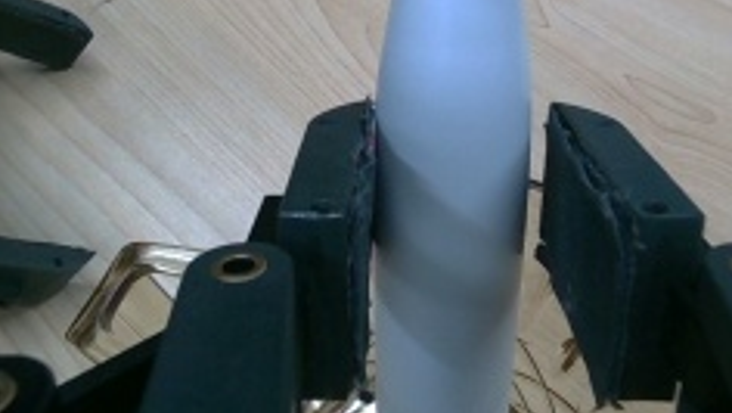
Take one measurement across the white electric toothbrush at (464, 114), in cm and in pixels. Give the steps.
True span: about 2.0 cm
Edge pixels: (379, 113), (528, 116)
Span in pixels = sqrt((528 - 379)^2 + (116 - 113)^2) = 149 px
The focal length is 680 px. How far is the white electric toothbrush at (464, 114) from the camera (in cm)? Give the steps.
Distance = focal length * true span / span in pixels = 680 * 2.0 / 149 = 9.1 cm
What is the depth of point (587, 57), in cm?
27.0
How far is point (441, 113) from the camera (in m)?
0.086
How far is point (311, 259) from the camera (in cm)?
7.3
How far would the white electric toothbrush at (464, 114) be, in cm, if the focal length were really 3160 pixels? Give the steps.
Distance = focal length * true span / span in pixels = 3160 * 2.0 / 149 = 42.4 cm
